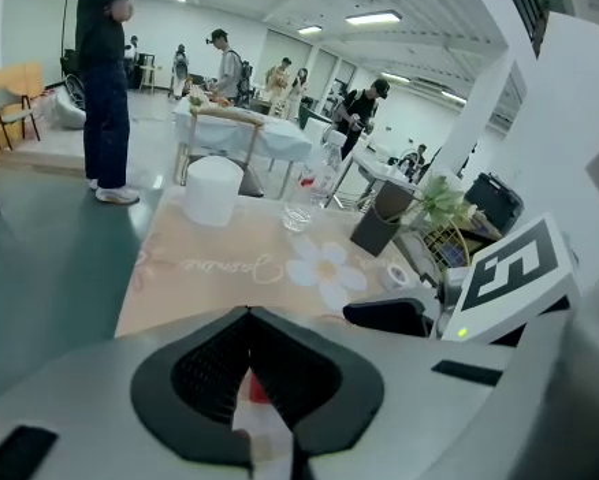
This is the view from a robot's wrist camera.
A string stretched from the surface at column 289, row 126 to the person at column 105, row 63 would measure 1919 mm.
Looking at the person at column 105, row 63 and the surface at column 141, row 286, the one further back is the person at column 105, row 63.
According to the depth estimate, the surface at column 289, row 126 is 2132 mm from the camera.
